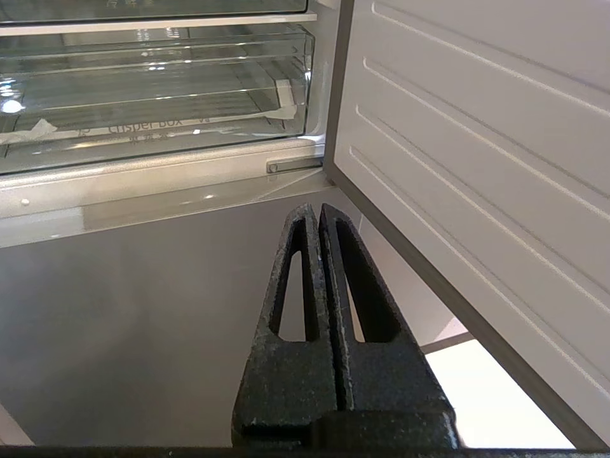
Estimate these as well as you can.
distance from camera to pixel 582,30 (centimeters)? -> 24.7 centimeters from the camera.
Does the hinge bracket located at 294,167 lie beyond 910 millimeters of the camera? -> no
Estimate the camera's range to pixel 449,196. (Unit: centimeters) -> Around 39.1 centimeters.
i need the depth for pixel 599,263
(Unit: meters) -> That's 0.278 meters.
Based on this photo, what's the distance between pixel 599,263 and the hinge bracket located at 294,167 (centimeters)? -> I'd say 44.0 centimeters.
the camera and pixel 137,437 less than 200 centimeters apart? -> yes
